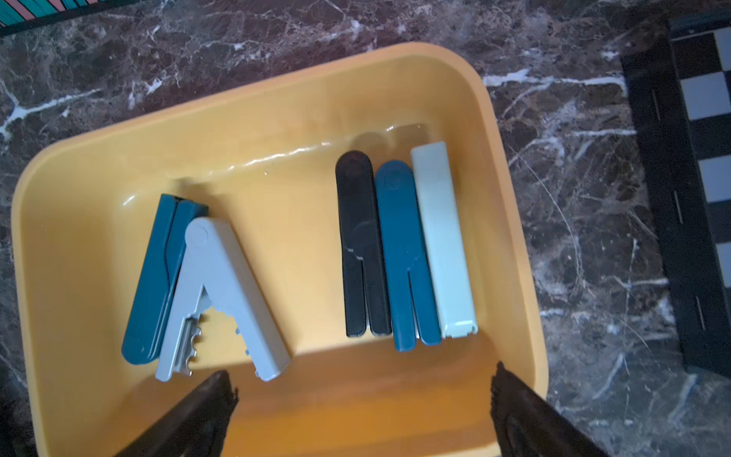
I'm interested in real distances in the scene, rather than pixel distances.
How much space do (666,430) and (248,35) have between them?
19.35 inches

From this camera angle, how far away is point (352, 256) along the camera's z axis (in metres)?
0.212

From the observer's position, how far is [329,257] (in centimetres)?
23.8

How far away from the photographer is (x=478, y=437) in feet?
0.531

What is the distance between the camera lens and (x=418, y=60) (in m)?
0.175

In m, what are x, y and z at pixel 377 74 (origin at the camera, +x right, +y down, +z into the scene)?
(0.008, -0.099, 0.182)

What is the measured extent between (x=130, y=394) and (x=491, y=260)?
0.334 metres

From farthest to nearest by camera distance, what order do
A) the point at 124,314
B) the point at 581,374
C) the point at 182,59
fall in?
the point at 182,59 > the point at 124,314 > the point at 581,374

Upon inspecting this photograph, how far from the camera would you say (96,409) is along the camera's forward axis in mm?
208

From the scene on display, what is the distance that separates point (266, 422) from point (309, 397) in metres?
0.039

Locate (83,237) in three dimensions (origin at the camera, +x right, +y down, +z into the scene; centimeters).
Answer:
(-25.0, 0.8, 22.4)

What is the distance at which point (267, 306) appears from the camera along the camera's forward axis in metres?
0.241

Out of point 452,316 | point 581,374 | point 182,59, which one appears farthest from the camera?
point 182,59

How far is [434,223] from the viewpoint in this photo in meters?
0.200

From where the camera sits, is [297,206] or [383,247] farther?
[297,206]

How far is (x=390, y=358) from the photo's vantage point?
0.752ft

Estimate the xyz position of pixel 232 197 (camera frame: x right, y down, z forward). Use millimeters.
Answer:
(-128, -27, 248)

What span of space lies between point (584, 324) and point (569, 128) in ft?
0.513

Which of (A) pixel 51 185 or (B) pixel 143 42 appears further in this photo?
(B) pixel 143 42

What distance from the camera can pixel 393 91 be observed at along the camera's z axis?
0.201m

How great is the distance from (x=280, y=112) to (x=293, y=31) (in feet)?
0.369

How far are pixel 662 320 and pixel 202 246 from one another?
0.387 m

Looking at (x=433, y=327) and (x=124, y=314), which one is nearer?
(x=433, y=327)
